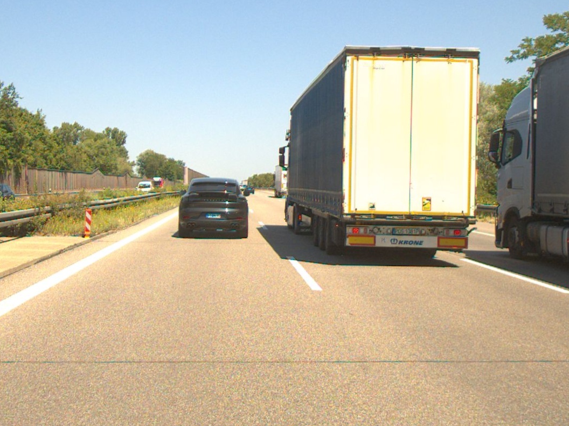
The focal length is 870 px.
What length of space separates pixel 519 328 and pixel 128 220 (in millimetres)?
23113

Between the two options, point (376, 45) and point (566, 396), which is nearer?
point (566, 396)

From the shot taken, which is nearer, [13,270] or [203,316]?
[203,316]

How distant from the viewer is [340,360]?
7.57m

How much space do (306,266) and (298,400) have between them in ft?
32.1

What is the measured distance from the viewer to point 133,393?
625 cm

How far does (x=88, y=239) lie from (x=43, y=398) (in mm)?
15976

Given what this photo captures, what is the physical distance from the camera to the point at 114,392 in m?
6.21

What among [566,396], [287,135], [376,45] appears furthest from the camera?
[287,135]

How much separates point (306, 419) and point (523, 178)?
14.3 metres

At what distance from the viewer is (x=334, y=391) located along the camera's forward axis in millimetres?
6514

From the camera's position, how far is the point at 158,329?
29.2ft

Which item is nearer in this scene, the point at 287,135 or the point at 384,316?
the point at 384,316

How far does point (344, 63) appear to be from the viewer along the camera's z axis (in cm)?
1661

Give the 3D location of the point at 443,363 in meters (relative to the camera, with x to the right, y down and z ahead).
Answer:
(1.34, 1.22, 7.53)

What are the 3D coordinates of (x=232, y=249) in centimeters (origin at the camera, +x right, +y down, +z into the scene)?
(-121, 79, 2002)

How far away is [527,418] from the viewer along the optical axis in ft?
19.3

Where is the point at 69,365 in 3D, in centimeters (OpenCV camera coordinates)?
(-176, 120, 709)

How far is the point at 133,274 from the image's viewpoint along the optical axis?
14.1 metres

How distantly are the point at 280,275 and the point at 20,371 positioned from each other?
25.9ft

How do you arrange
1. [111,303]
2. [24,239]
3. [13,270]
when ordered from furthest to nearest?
[24,239] → [13,270] → [111,303]

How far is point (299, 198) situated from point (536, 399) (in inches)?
801

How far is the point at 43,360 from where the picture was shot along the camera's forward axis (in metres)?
7.38
